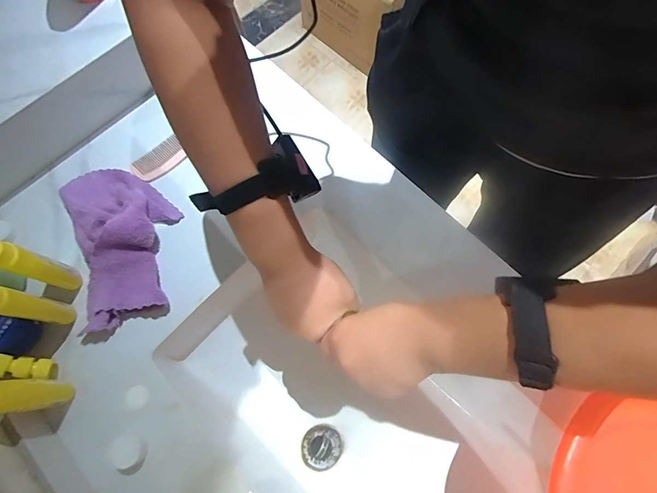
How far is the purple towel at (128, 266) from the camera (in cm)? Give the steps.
Edges: (105, 168), (105, 340)
Physical size ≈ 24.2 cm
Apparent size = 340 − 168 = 172 px
Focal length ≈ 380 px
Depth = focal length × physical size ÷ apparent size = 380 × 24.2 ÷ 172 = 53.5 cm
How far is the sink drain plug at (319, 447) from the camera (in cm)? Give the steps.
Edges: (322, 423), (322, 471)
Physical size ≈ 7.6 cm
Apparent size = 471 − 423 = 48 px
Depth = focal length × physical size ÷ apparent size = 380 × 7.6 ÷ 48 = 60.2 cm
